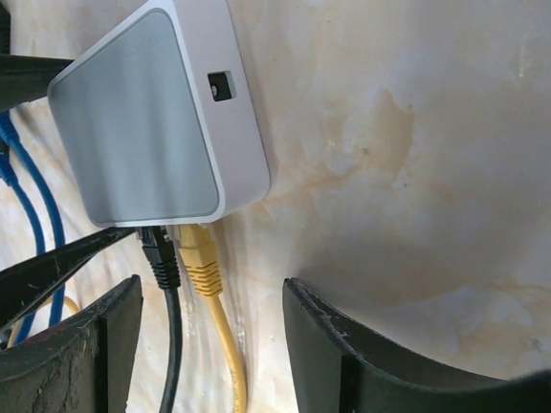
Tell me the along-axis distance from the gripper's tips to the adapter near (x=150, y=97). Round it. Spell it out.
Four centimetres.
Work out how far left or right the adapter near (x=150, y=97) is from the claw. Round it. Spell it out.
Left two centimetres.
